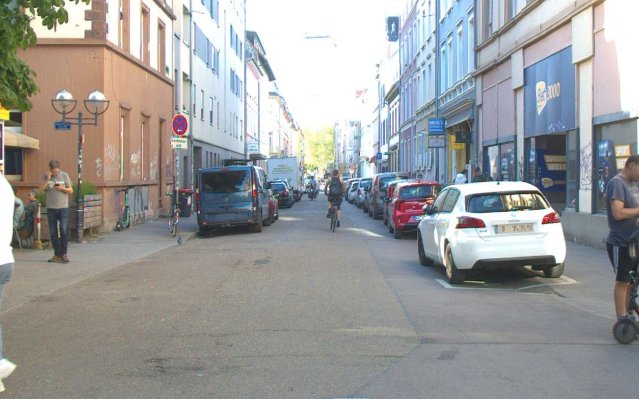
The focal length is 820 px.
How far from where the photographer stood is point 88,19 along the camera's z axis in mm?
22912

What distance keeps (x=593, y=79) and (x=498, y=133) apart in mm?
8911

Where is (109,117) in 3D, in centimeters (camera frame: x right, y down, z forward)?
(-596, -223, 2353)

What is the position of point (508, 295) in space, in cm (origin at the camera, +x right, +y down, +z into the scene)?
(254, 123, 1100)

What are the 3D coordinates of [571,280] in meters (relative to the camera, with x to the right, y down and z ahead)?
(3.76, 1.15, 12.17)

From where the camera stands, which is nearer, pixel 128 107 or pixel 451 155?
pixel 128 107

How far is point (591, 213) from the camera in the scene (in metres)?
17.4

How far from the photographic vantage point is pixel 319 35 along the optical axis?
137 ft

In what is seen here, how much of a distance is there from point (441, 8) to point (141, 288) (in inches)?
1214

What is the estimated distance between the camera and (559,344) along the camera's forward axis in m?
7.73

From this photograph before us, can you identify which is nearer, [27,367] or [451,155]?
[27,367]

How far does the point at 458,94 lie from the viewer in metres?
34.0

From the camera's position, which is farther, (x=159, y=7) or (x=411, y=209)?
(x=159, y=7)

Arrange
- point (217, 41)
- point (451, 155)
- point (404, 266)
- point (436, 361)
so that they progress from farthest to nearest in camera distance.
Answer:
1. point (217, 41)
2. point (451, 155)
3. point (404, 266)
4. point (436, 361)

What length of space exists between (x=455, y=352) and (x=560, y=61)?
1376 cm

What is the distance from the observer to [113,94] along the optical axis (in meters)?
23.8

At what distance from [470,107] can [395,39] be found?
4077 centimetres

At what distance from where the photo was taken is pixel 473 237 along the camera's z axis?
12.1m

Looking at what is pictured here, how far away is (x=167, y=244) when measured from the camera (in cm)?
2021

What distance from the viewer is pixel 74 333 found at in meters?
8.42

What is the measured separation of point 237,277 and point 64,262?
3.97 meters

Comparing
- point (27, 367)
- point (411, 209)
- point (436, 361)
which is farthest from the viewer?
point (411, 209)

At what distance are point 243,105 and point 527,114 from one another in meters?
42.5
